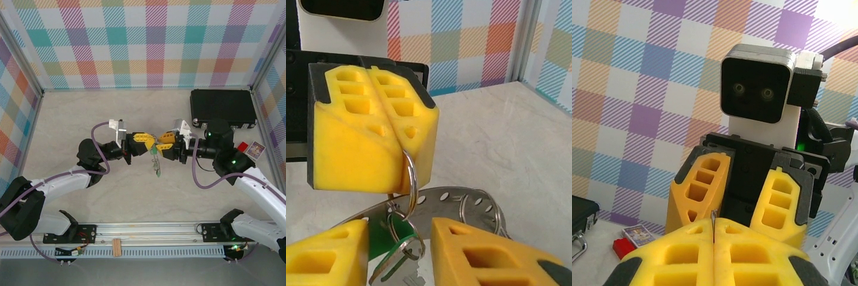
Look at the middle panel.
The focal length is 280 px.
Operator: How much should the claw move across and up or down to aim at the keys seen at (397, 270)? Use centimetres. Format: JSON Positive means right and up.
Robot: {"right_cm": -0.1, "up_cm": -1.6}
